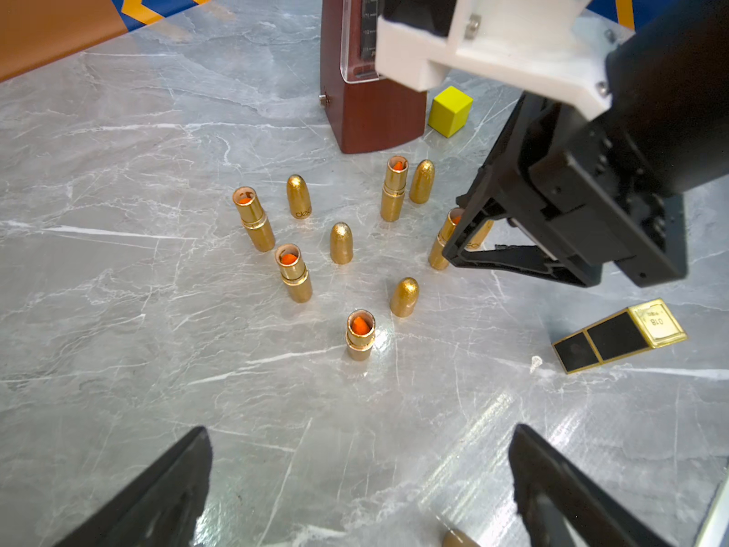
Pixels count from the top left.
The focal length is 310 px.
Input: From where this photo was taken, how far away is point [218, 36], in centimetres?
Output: About 39.3 centimetres
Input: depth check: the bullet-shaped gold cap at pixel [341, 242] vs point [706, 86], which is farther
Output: The bullet-shaped gold cap at pixel [341, 242]
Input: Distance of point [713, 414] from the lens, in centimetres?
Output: About 22.1 centimetres
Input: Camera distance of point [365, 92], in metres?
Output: About 0.265 metres
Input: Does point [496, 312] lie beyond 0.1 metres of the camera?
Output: Yes
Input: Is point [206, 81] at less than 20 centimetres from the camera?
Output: No
